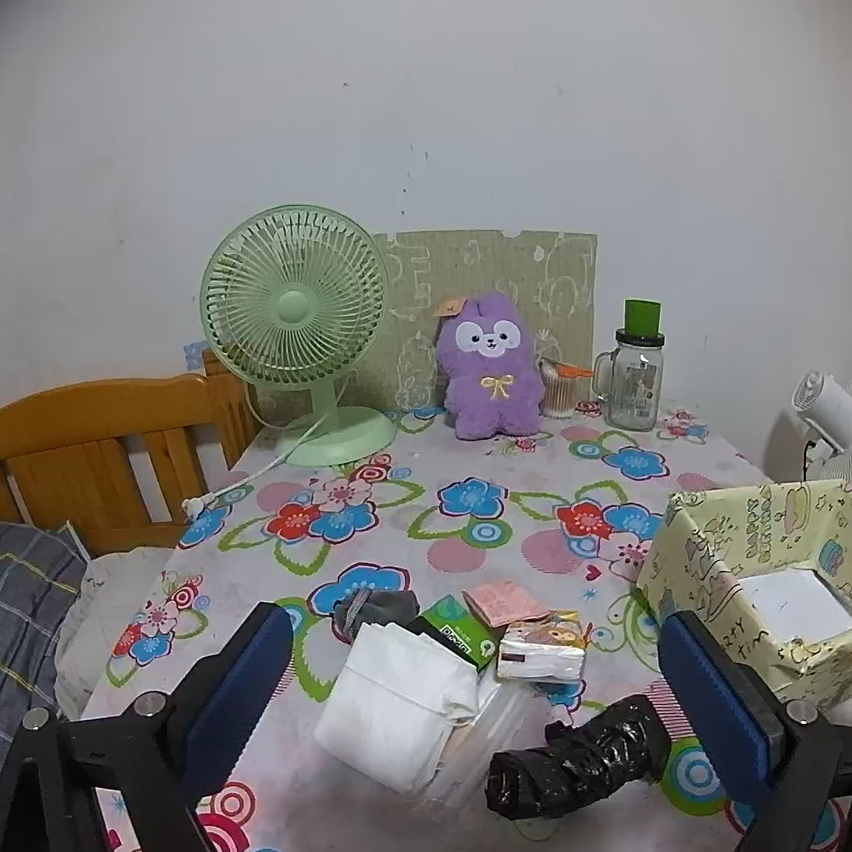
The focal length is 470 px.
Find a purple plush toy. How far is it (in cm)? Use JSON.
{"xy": [486, 346], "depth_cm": 62.6}
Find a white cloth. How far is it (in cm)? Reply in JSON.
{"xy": [398, 697], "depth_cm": 23.1}
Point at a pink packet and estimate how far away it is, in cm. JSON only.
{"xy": [503, 602], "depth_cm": 31.9}
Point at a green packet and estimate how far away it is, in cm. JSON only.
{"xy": [448, 622], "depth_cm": 29.7}
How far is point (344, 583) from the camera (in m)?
0.379
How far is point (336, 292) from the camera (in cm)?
46.1
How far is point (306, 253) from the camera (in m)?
0.433
